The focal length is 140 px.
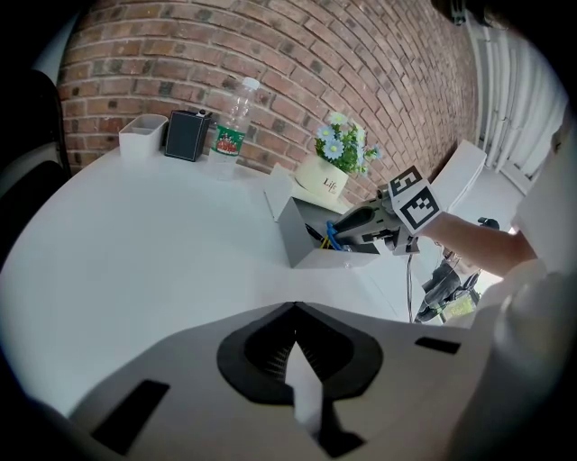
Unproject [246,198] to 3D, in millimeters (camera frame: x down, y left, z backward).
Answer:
(-78, 100, -295)

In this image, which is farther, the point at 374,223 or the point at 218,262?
the point at 374,223

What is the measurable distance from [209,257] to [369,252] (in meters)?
0.353

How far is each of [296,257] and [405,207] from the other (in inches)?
6.83

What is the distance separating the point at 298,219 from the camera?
218 millimetres

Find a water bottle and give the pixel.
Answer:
(233,122)

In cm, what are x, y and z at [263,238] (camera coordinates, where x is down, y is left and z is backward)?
(0.9, 4.7, -23.3)

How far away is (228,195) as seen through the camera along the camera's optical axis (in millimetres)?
268

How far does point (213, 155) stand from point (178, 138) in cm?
12.3

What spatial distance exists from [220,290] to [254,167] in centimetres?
44.4

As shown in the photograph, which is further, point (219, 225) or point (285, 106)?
point (285, 106)

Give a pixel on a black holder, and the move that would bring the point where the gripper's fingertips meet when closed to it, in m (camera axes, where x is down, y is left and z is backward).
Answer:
(186, 135), offset (-0.290, 0.262, -0.129)

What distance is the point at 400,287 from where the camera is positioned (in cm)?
37.8

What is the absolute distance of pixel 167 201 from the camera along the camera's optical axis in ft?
0.576

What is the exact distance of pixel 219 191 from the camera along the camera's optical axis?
0.264 m

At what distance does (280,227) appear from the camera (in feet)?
0.863

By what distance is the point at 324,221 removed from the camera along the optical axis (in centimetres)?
36.1

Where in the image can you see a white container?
(143,137)

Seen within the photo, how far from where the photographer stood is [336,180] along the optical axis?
296 mm

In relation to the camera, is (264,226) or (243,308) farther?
(264,226)

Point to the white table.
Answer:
(136, 235)
